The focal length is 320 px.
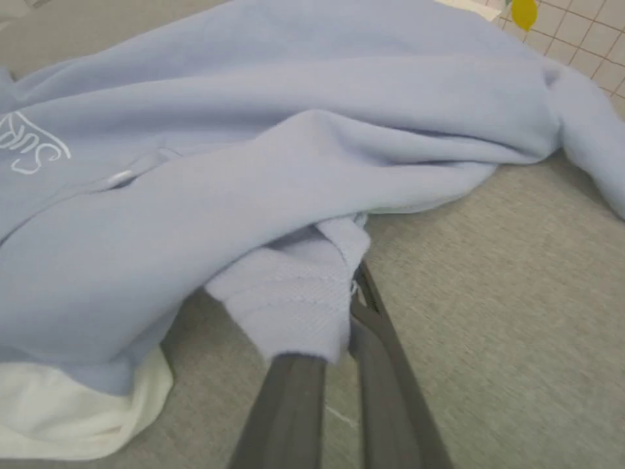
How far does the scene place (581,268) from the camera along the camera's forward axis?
0.444 feet

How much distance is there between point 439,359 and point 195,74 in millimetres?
203

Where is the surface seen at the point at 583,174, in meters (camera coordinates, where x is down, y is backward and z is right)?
(-0.032, -0.160, 0.143)

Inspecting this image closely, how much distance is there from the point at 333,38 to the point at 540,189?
0.476ft

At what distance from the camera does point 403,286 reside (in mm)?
140

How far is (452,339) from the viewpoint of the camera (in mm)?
128

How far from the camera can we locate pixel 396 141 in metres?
0.153

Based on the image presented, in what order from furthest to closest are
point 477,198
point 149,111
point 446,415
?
point 149,111 > point 477,198 > point 446,415

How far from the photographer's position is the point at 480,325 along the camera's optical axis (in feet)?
0.423

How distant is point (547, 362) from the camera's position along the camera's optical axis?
0.394 feet

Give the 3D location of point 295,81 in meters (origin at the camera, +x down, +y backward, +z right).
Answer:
(-0.082, -0.171, -0.009)

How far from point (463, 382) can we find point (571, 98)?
6.16 inches

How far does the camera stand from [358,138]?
0.491ft

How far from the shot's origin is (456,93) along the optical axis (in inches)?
6.33

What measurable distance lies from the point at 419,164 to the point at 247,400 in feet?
0.433

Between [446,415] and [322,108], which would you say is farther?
[322,108]

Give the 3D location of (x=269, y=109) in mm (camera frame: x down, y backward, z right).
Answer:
(-65, -169, -22)

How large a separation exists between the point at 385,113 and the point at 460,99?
4.0cm

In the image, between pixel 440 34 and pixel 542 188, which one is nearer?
pixel 542 188

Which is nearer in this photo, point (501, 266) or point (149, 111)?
point (501, 266)

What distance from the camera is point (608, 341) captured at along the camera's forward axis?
12.1cm

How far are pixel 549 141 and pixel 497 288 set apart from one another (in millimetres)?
90

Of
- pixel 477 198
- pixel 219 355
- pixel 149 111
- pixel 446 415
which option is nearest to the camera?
pixel 446 415
